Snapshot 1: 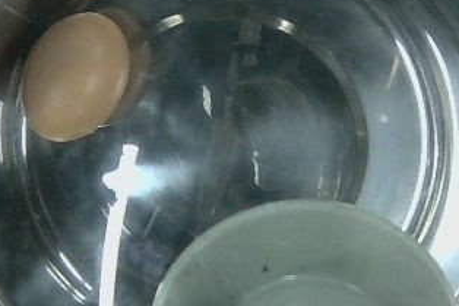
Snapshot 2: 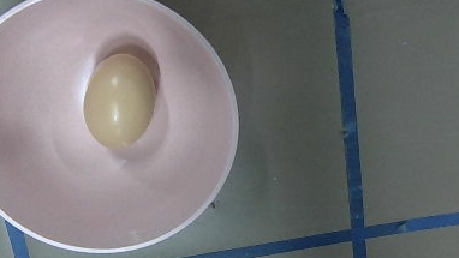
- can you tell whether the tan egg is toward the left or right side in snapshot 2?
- left
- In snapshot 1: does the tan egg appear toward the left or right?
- left
